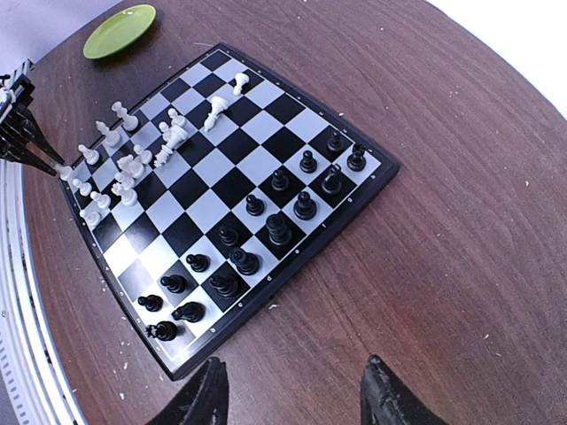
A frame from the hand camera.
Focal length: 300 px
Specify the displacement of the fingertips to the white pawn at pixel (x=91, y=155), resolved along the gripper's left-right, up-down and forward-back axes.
Shift 9.1 inches to the left, 1.1 inches up and 9.1 inches forward.
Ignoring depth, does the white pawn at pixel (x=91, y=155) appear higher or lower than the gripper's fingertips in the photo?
The white pawn at pixel (x=91, y=155) is higher in the photo.
